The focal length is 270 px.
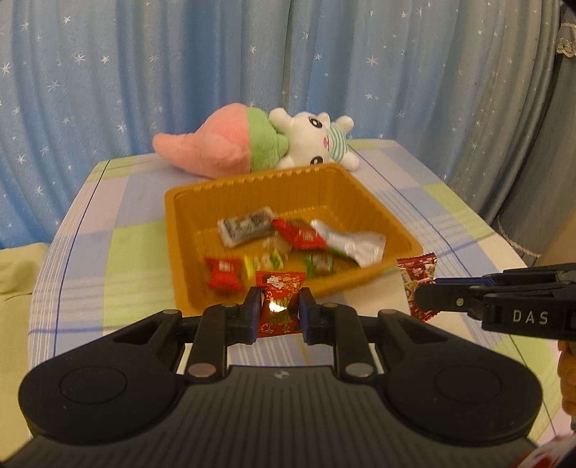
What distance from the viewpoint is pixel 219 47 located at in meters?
0.55

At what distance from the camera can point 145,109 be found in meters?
0.54

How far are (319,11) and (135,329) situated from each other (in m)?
0.70

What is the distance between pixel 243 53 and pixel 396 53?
1.324 ft

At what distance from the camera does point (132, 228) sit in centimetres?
37.5

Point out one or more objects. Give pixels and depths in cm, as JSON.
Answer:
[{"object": "orange tray", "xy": [179, 223], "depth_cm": 31.4}, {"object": "red candy packet", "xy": [278, 288], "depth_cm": 15.3}]

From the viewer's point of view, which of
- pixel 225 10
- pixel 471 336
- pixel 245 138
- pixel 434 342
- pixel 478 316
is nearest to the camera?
pixel 434 342

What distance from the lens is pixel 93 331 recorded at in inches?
9.68

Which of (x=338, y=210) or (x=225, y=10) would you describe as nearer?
(x=338, y=210)

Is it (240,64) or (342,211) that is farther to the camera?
(240,64)

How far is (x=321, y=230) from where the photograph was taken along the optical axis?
365 mm

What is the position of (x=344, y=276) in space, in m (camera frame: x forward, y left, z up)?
(0.255, -0.062, -0.046)

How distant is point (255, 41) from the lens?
462 millimetres

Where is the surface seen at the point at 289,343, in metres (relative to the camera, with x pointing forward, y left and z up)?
(0.269, -0.009, -0.123)

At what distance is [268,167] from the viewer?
0.44 m

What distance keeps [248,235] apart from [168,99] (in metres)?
0.44

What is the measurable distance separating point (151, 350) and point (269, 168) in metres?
0.40

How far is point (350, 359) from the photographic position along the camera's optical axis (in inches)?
2.55
